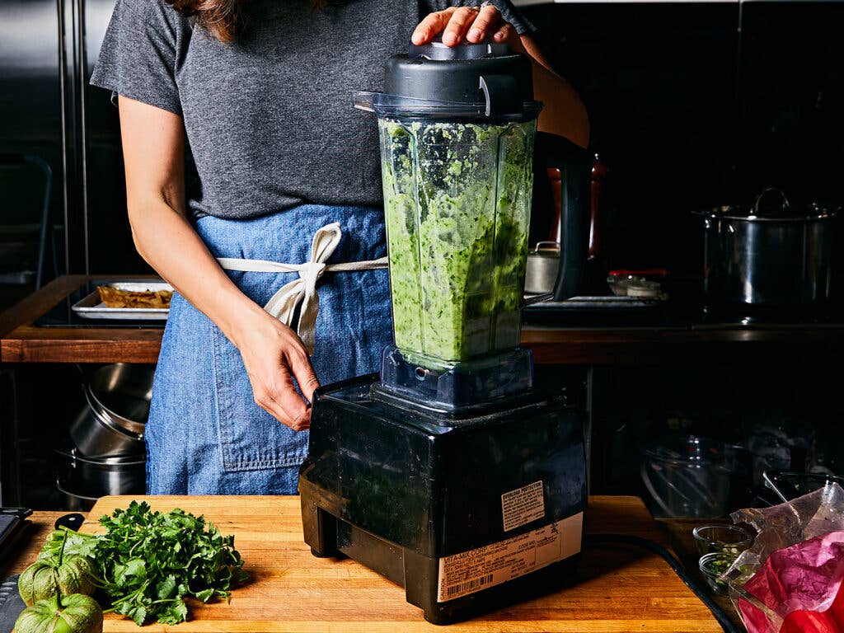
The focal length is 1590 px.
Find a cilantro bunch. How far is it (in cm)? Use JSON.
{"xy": [157, 562], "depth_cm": 132.5}
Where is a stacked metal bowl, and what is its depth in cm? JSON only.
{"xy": [108, 437], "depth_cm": 241.0}
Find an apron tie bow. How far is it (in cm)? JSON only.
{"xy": [305, 281], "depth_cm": 177.6}
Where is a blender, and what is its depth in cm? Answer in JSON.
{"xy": [451, 361], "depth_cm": 135.9}
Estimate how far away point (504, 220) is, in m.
1.357
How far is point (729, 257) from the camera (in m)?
2.508
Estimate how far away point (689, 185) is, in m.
3.039
